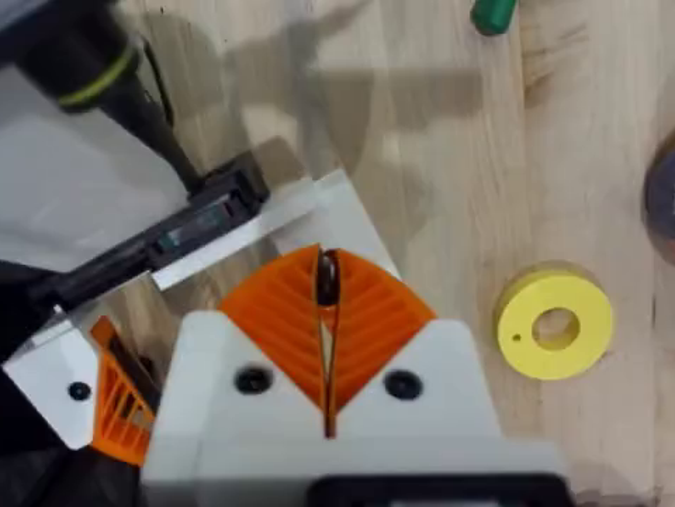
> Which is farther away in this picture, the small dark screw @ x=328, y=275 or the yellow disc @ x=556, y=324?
the yellow disc
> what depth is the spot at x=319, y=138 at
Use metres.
0.374 metres
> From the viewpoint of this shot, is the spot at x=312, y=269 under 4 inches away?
no
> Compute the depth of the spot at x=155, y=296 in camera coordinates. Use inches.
16.0 inches
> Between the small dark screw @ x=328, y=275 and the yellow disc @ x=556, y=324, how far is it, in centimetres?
32.2 centimetres
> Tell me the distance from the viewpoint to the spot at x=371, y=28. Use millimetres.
353 millimetres
